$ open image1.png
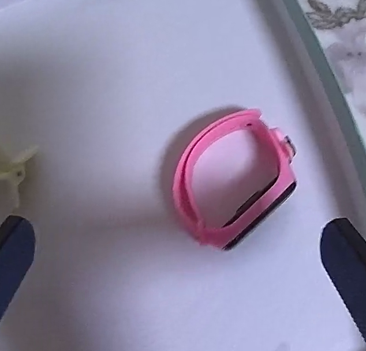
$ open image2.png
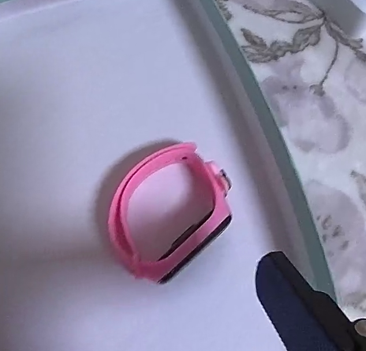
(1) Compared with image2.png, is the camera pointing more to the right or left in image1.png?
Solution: left
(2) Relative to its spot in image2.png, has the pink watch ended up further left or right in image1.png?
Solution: right
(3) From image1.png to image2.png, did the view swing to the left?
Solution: no
